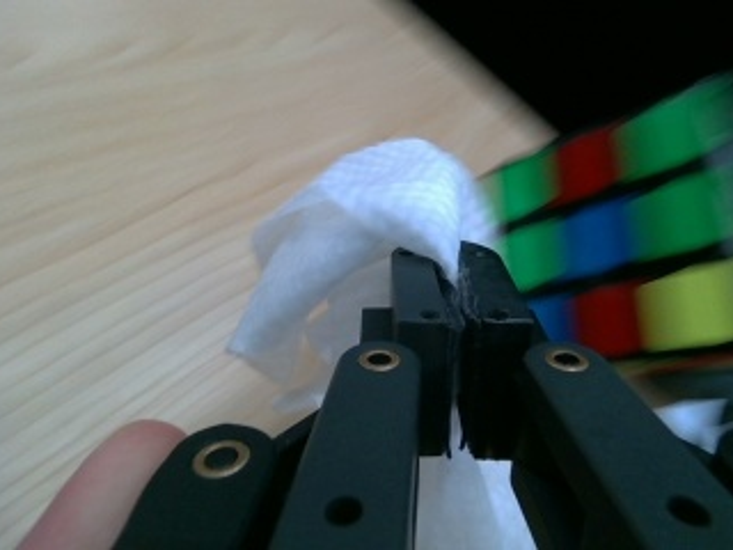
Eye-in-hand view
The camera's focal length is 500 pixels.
Measured from the camera, the white wipe at column 365, row 246 is 10 centimetres away.
From the camera's viewpoint, the farther of the spot at pixel column 603, row 152 and the spot at pixel column 179, row 338 is the spot at pixel column 179, row 338.
Comparing the spot at pixel column 566, row 264 and the spot at pixel column 136, row 191, the smaller distance from the camera belongs to the spot at pixel column 566, row 264.
As far as I can tell, the spot at pixel column 243, row 413 is 17 centimetres from the camera.
Measured from the camera, the spot at pixel column 582, row 420 is 6 centimetres away.
Measured from the camera, the spot at pixel column 207, row 138 is 25 centimetres away.
The estimated distance from the spot at pixel column 136, row 191 to the white wipe at column 365, row 246 is 14 centimetres.
